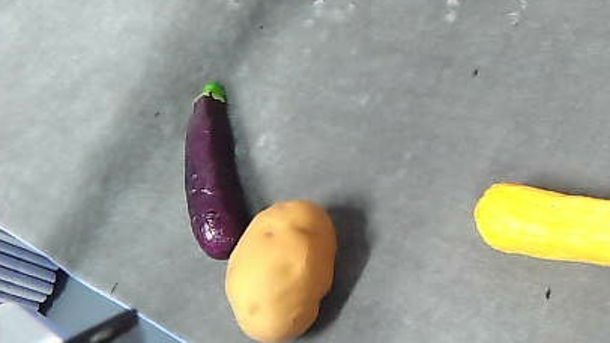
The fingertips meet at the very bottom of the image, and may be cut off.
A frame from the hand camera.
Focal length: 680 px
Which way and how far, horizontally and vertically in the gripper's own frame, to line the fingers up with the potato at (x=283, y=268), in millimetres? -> left: 60 mm / down: 117 mm
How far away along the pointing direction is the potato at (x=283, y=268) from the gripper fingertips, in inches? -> 9.9 in
